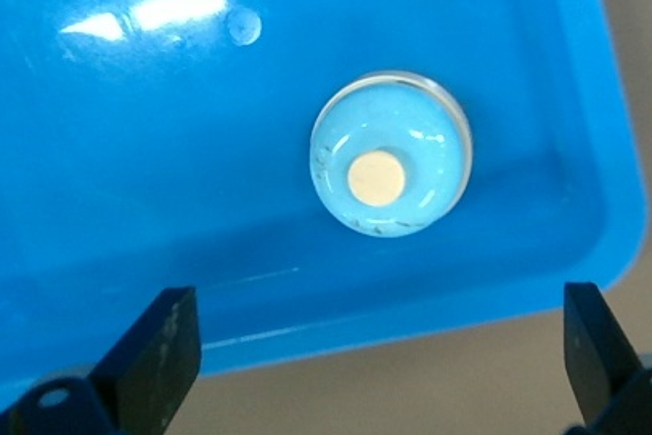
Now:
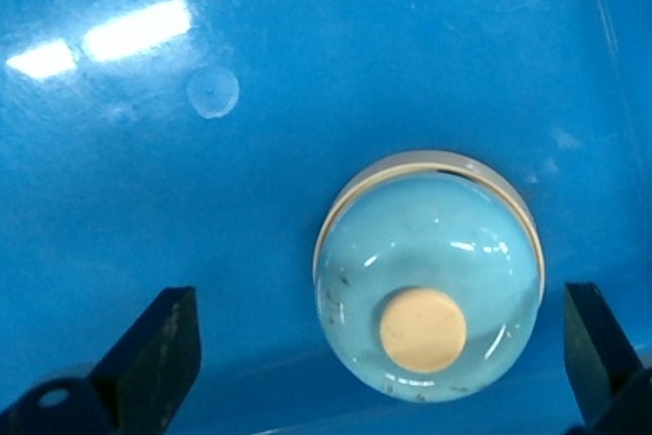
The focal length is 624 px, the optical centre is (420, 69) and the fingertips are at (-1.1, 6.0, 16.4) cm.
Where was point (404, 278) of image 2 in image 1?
[365, 147]
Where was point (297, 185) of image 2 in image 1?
[301, 94]
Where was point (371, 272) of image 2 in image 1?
[345, 144]
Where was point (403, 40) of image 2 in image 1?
out of view
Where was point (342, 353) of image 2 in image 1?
[325, 198]
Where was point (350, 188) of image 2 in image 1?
[337, 94]
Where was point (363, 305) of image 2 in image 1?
[338, 164]
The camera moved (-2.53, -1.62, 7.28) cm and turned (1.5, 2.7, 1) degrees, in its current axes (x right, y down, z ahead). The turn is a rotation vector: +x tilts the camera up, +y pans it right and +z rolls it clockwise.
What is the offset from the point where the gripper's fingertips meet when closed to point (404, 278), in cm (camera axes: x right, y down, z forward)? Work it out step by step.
Same point in image 1: (365, 147)
Lens distortion: small
Corrected for the turn = (365, 147) rotated by (-1.5, -2.7, -1) degrees = (336, 165)
Disparity in y = 165 - 278 = -113 px
Pixels from centre = 165 - 69 = 96 px
Depth = (focal length · move down - pixels from centre · move ahead) / disparity = (624 · (-1.62) - 96 · 7.28) / (-113) = (-1010.88 - 698.88) / (-113) = -1709.76 / (-113) = 15.1 cm
Right of the camera = (x - centre x) · depth / focal length = (404 - 420) · 15.1 / 624 = -0.4 cm
Down from the camera = (y - centre y) · depth / focal length = (278 - 69) · 15.1 / 624 = 5.1 cm
Offset = (right, down, depth) - fingertips = (-0.4, 5.1, 15.1) - (-1.1, 6.0, 16.4) = (0.7, -0.9, -1.3) cm
Between the fingers? maybe
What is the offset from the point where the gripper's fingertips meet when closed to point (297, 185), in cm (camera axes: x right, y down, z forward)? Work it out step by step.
Same point in image 1: (301, 94)
Lens distortion: small
Corrected for the turn = (301, 94) rotated by (-1.5, -2.7, -1) degrees = (271, 113)
Disparity in y = 113 - 185 = -72 px
Pixels from centre = 113 - 69 = 44 px
Depth = (focal length · move down - pixels from centre · move ahead) / disparity = (624 · (-1.62) - 44 · 7.28) / (-72) = (-1010.88 - 320.32) / (-72) = -1331.2 / (-72) = 18.5 cm
Right of the camera = (x - centre x) · depth / focal length = (297 - 420) · 18.5 / 624 = -3.6 cm
Down from the camera = (y - centre y) · depth / focal length = (185 - 69) · 18.5 / 624 = 3.4 cm
Offset = (right, down, depth) - fingertips = (-3.6, 3.4, 18.5) - (-1.1, 6.0, 16.4) = (-2.5, -2.6, 2.1) cm
Between the fingers? no
